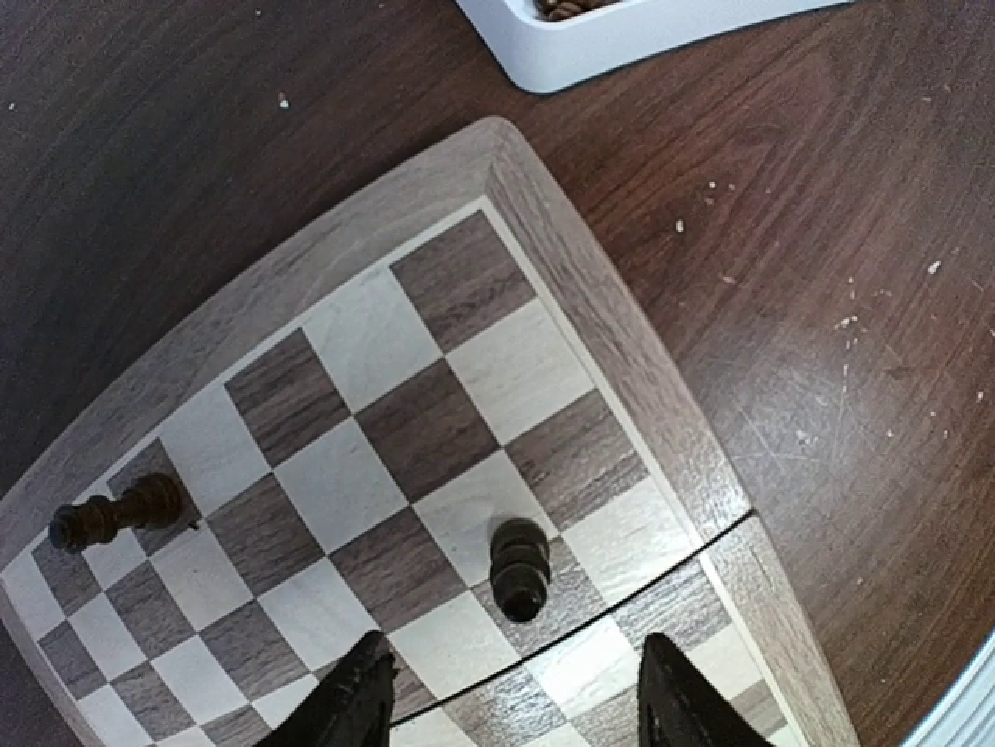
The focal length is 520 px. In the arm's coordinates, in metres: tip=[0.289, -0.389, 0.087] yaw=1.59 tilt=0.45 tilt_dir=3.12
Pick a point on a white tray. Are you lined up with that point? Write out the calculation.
White tray: at (544, 55)
Spot straight below the gripper: (516, 639)
Error right in the picture ≈ 0.009 m
Error up in the picture ≈ 0.157 m
Picture right, in the arm's axes = (cos(yaw), sin(yaw)) = (cos(1.59), sin(1.59)) = (-0.019, 1.000)
Picture up, in the arm's axes = (-sin(yaw), cos(yaw)) = (-1.000, -0.019)
Move = error right × picture right + error up × picture up = 0.009 × (-0.019, 1.000) + 0.157 × (-1.000, -0.019) = (-0.157, 0.006) m
Goal = tip + move = (0.289, -0.389) + (-0.157, 0.006) = (0.132, -0.383) m
Distance to move = √((-0.157)² + 0.006²) = 0.157 m
Lined up (within 0.02 m)? 0.157 ≥ 0.02, so no
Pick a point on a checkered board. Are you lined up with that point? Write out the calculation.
Checkered board: at (429, 405)
Spot straight below the gripper: (516, 639)
Error right in the picture ≈ -0.023 m
Error up in the picture ≈ 0.048 m
Picture right, in the arm's axes = (cos(yaw), sin(yaw)) = (cos(1.59), sin(1.59)) = (-0.019, 1.000)
Picture up, in the arm's axes = (-sin(yaw), cos(yaw)) = (-1.000, -0.019)
Move = error right × picture right + error up × picture up = -0.023 × (-0.019, 1.000) + 0.048 × (-1.000, -0.019) = (-0.048, -0.024) m
Goal = tip + move = (0.289, -0.389) + (-0.048, -0.024) = (0.241, -0.413) m
Distance to move = √((-0.048)² + (-0.024)²) = 0.054 m
Lined up (within 0.02 m)? 0.054 ≥ 0.02, so no
